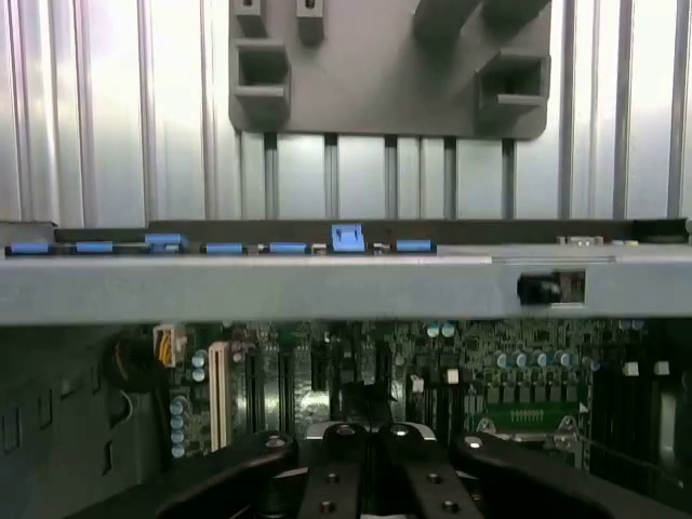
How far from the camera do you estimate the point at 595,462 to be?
0.281 m

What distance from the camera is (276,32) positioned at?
0.882 ft

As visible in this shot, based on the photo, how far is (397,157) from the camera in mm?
285

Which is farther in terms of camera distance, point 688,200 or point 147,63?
point 688,200

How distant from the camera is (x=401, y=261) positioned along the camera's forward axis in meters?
0.118

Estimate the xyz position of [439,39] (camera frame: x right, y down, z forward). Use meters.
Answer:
(0.062, -0.147, 0.276)

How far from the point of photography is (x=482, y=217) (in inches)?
11.38

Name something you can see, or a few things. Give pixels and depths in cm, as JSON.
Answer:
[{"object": "motherboard", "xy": [519, 380], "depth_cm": 27.4}]

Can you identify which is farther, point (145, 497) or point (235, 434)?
point (235, 434)

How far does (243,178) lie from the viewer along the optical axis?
0.919ft

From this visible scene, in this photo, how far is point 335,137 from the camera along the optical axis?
28.3 cm

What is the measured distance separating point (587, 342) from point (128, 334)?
0.923 ft

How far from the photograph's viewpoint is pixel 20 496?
15.0cm

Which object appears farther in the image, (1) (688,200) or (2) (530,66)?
(1) (688,200)

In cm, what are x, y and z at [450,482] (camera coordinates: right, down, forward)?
(2.1, 4.4, 8.4)

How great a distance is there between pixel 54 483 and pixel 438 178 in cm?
26.0

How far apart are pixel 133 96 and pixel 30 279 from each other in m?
0.202

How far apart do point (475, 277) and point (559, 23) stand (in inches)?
10.20
